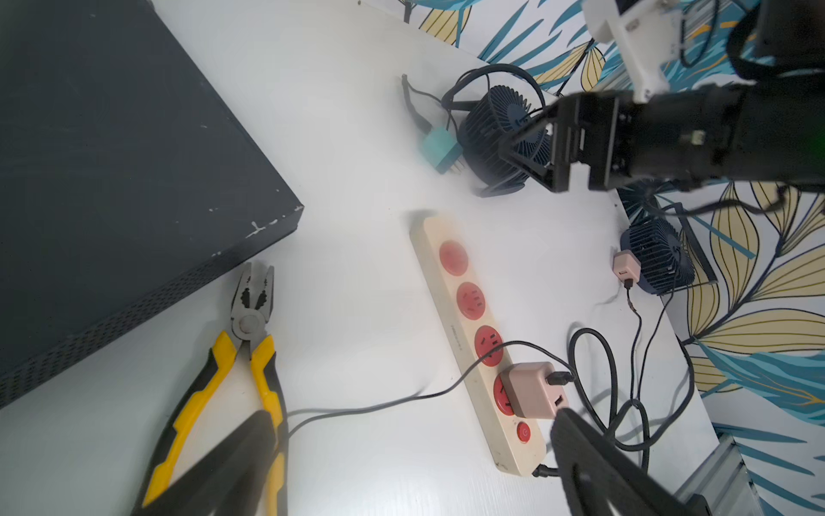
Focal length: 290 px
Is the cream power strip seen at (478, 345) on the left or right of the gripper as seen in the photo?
Right
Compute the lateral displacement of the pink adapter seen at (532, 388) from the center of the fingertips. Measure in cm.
Right: 10.6 centimetres
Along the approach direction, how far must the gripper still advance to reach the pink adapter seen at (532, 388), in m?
Roughly 0.115 metres
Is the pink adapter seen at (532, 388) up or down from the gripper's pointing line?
Down
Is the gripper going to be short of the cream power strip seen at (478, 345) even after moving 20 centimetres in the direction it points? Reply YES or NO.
NO
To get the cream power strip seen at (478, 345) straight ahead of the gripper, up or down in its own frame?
Down
